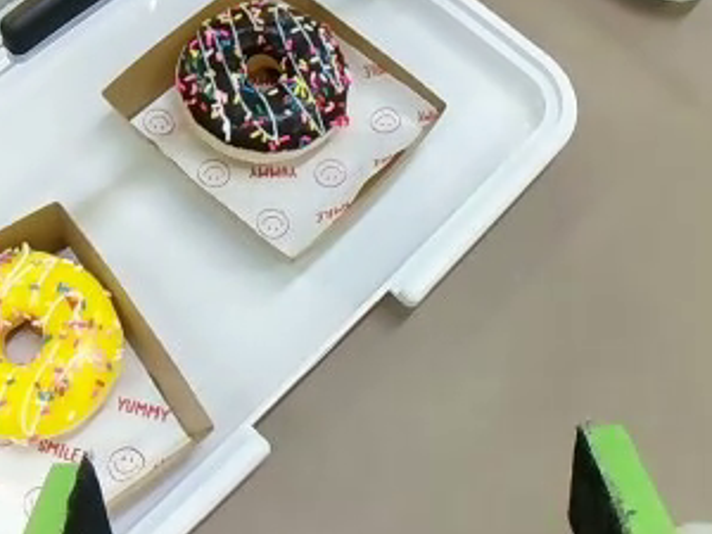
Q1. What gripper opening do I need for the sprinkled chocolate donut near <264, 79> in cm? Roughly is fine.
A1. 9 centimetres.

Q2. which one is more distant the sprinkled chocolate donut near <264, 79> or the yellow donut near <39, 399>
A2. The sprinkled chocolate donut.

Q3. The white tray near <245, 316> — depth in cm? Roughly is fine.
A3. 43 centimetres.

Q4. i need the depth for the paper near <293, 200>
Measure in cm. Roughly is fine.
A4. 47 centimetres.

